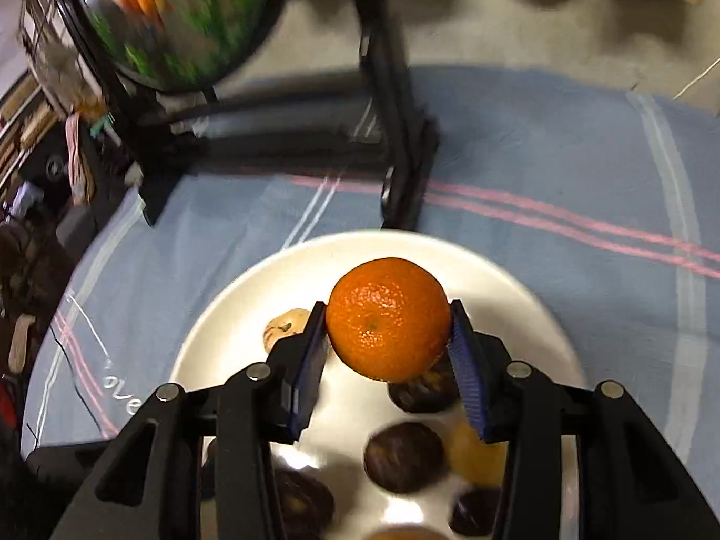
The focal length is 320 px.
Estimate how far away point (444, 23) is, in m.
0.712
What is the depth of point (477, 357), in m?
0.081
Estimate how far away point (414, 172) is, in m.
0.240
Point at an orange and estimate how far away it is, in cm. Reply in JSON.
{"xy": [387, 319], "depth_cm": 9.7}
